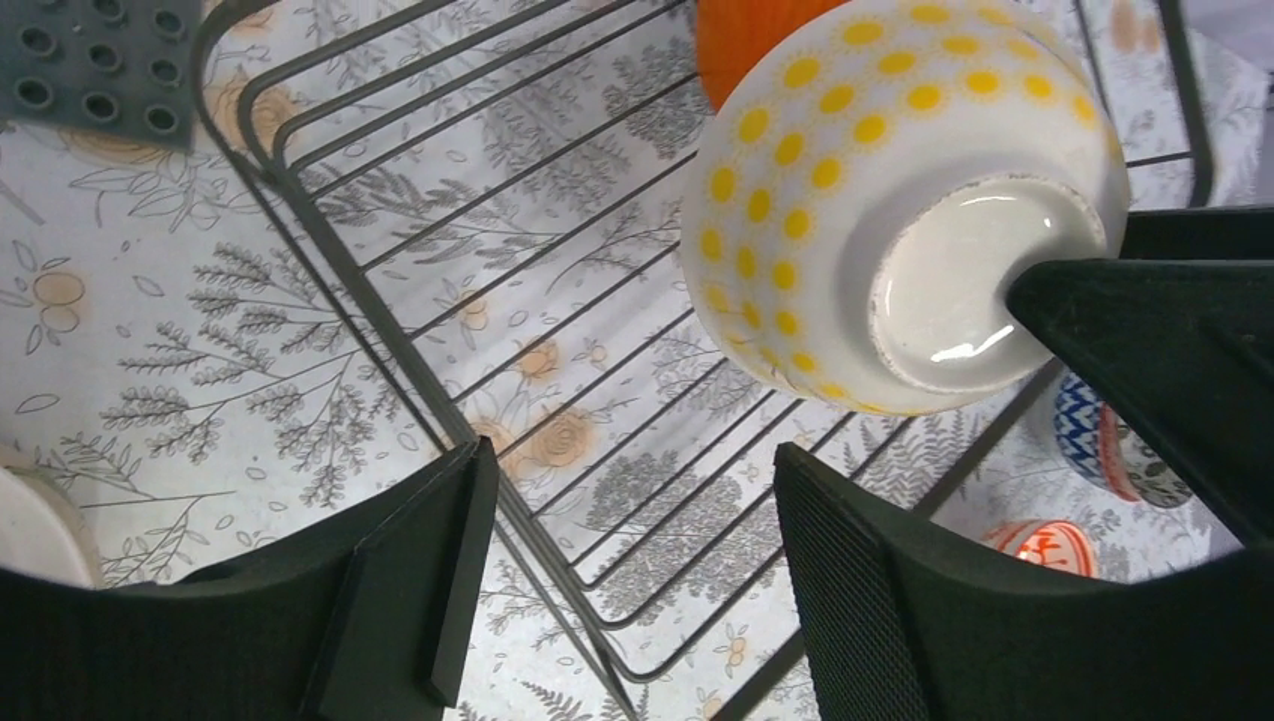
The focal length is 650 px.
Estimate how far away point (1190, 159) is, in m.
0.556
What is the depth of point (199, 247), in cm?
23.2
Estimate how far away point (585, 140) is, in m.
0.298
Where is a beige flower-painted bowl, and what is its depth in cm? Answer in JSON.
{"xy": [909, 171], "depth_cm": 13.5}
